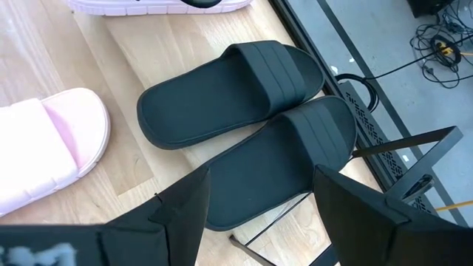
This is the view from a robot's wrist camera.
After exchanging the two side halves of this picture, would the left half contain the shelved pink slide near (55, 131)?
no
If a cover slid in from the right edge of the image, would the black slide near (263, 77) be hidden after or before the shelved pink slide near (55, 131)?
before
